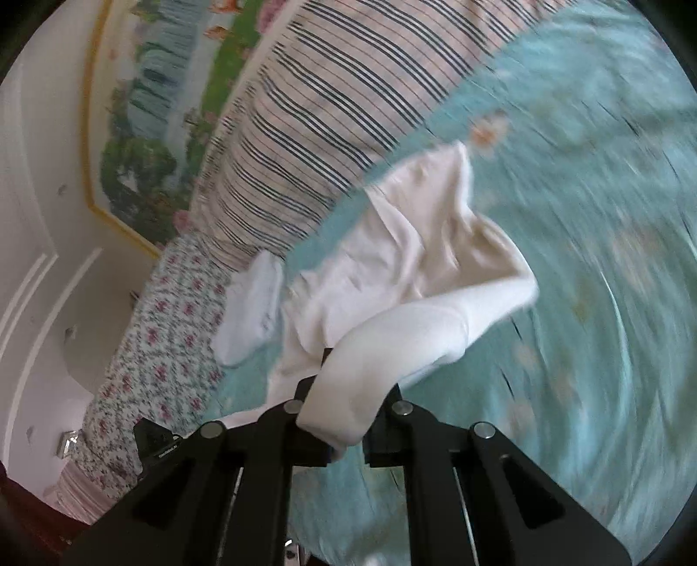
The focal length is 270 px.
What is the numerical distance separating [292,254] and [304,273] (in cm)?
22.2

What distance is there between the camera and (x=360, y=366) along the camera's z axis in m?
0.081

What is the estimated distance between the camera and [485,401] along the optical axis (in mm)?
155

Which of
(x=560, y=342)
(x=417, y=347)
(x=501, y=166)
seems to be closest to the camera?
(x=417, y=347)

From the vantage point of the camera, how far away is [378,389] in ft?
0.254

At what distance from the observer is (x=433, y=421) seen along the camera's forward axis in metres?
0.071

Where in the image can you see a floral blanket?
(153, 357)

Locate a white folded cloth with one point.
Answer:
(253,314)

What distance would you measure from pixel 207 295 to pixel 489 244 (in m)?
0.912

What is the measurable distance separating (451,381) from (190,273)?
36.23 inches

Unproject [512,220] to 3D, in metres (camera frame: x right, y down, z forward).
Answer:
(0.167, -0.068, 0.225)

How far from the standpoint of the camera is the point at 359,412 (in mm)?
73

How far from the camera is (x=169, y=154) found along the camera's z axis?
2.835 ft

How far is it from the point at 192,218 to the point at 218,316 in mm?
425

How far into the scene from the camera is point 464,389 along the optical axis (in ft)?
0.589

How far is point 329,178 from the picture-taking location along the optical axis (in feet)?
1.953

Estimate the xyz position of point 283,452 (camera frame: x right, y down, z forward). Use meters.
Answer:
(-0.017, 0.044, 0.061)

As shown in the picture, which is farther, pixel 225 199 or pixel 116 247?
pixel 116 247

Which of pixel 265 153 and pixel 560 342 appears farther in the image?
pixel 265 153
